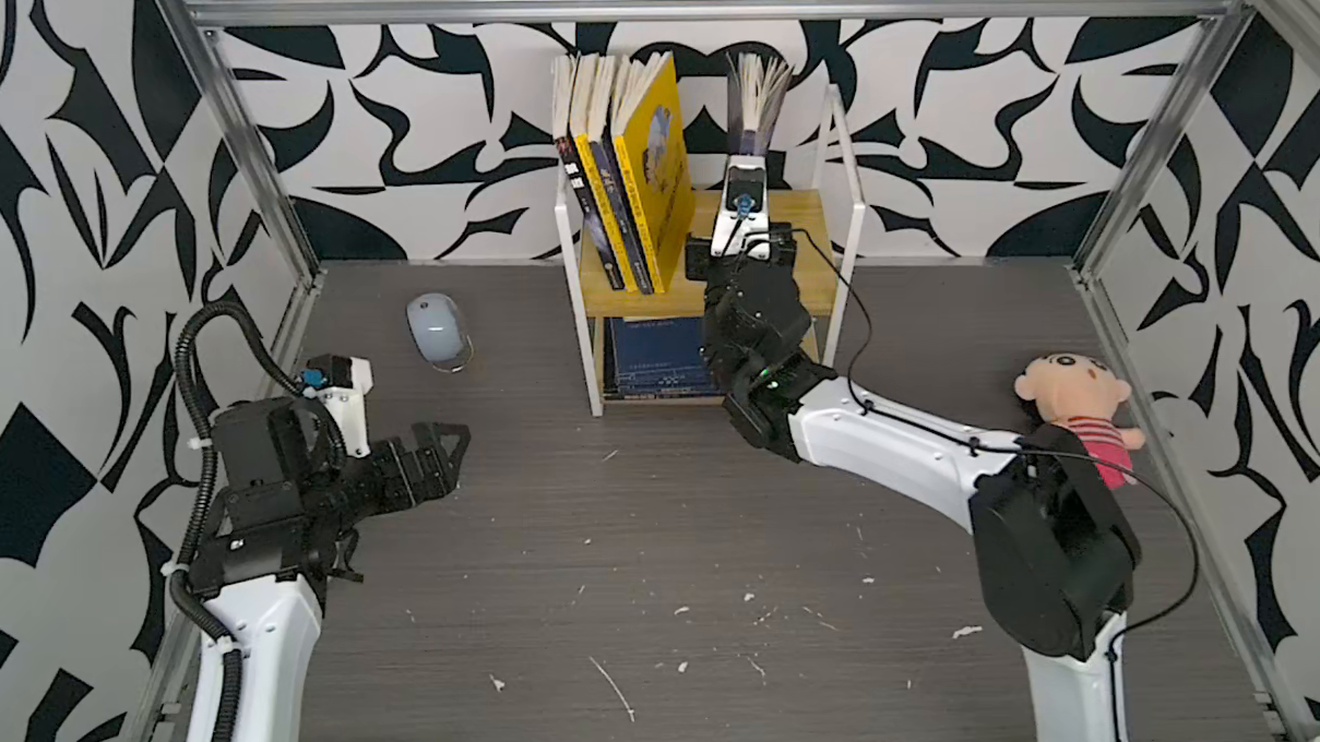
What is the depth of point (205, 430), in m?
0.60
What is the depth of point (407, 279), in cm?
126.9
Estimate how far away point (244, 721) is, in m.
0.46
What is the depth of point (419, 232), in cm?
124.4
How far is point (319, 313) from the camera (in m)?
1.23
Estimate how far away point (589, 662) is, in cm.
87.2
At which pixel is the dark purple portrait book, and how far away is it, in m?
(603, 145), 0.774 m
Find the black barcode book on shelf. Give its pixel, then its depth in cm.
(571, 153), 78.2 cm
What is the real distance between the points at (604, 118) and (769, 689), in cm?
59.8
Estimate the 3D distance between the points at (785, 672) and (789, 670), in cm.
0.6
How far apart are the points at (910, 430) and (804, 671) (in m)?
0.38
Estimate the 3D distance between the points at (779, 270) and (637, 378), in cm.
37.2
